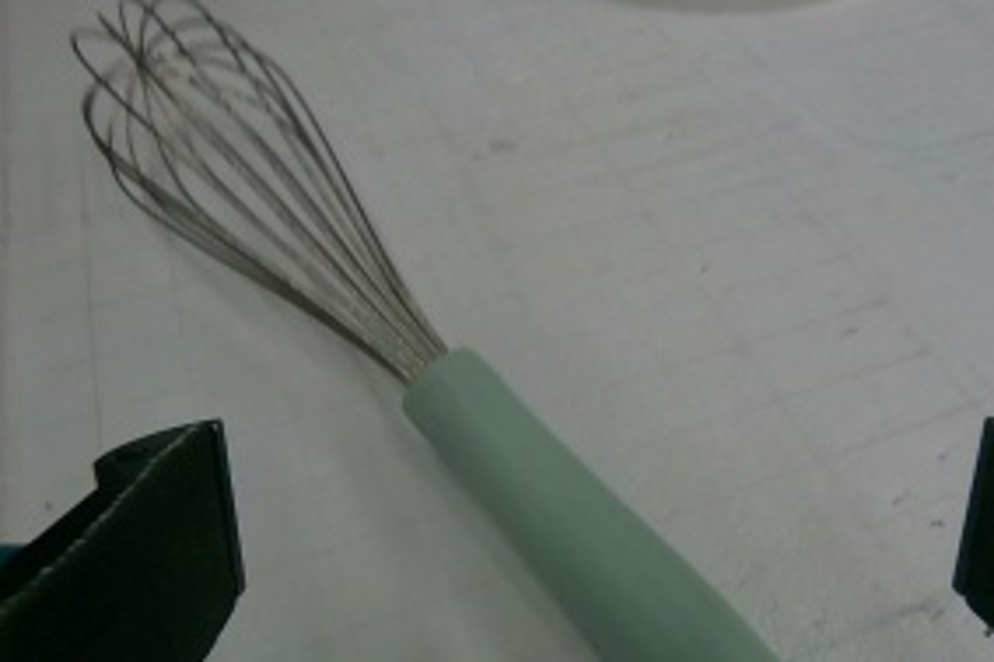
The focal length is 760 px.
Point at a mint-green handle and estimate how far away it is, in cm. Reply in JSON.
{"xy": [677, 642], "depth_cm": 14.0}
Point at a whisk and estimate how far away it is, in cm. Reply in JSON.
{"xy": [197, 113], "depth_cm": 27.0}
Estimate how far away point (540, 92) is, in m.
0.278
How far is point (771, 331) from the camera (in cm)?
21.2
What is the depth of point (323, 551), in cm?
17.4
